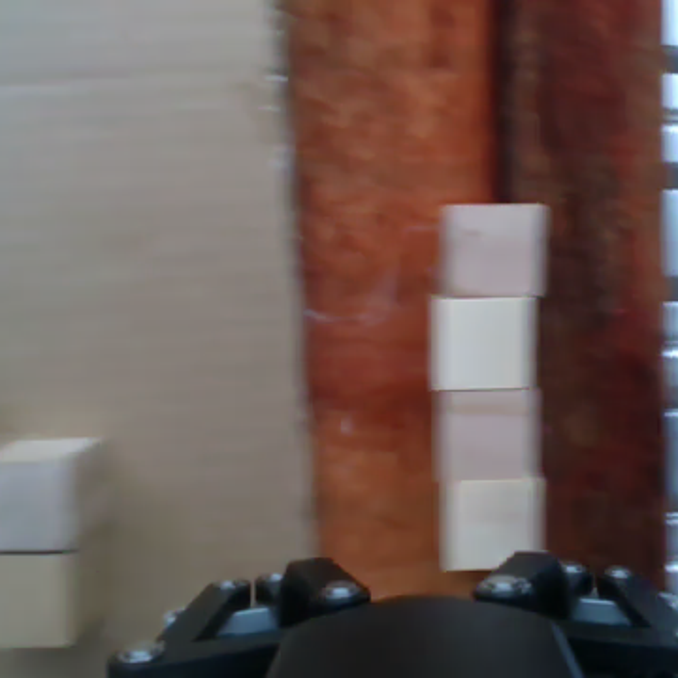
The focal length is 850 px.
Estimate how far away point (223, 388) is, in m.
0.296
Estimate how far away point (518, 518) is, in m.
0.278
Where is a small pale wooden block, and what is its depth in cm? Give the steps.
Location: (492, 524)
Endpoints: (441, 524), (541, 524)
Span in pixels = 541 − 441 = 100 px
Physical span ≈ 3.3 cm
Distance = focal length × physical span ÷ span in pixels = 850 × 3.3 ÷ 100 = 28.1 cm
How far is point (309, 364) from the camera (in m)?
0.301
